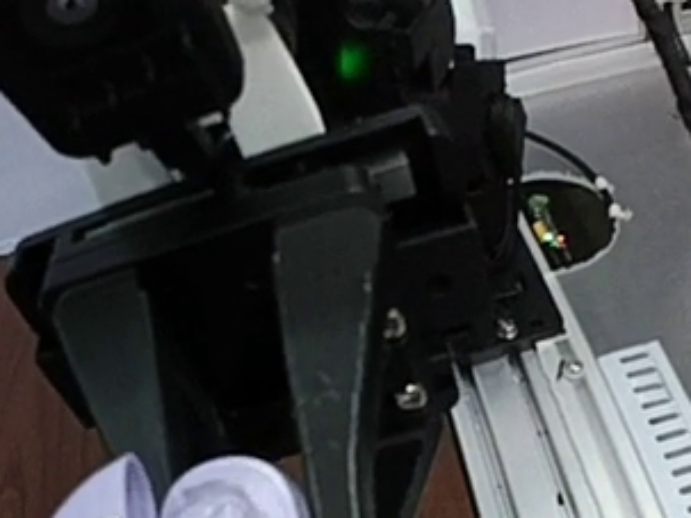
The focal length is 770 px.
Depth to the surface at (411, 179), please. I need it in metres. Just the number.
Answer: 0.158
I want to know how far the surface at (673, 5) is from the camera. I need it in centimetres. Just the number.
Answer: 62.3
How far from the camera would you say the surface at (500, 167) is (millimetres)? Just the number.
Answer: 421
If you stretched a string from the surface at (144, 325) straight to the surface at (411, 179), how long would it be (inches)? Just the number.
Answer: 2.5
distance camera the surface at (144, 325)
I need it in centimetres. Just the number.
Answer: 13.0
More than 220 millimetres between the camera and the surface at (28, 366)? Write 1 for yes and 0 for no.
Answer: 1
